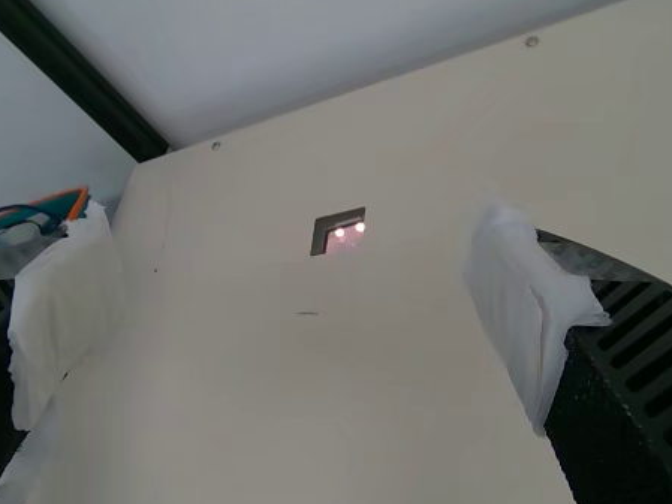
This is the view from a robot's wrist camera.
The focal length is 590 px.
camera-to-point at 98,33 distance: 31 inches
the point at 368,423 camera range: 19 inches
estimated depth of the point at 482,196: 22 inches
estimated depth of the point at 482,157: 23 inches
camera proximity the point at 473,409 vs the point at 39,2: the point at 473,409
